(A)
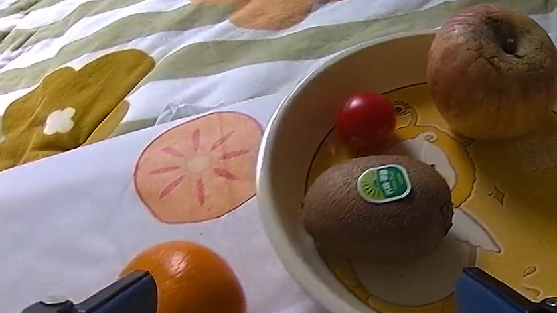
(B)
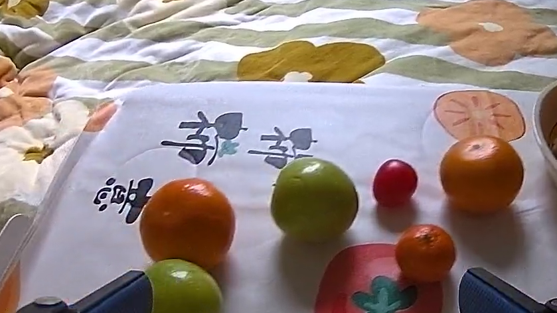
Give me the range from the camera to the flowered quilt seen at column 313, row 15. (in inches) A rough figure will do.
39 inches
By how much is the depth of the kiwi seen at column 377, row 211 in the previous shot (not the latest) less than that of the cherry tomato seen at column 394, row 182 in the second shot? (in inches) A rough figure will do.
6 inches
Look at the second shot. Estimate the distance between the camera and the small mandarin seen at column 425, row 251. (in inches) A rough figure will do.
11 inches
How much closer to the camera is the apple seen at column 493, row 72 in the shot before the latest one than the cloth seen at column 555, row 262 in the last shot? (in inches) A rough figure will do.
3 inches
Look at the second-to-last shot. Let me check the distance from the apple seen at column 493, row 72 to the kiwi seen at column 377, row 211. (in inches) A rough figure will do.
3 inches
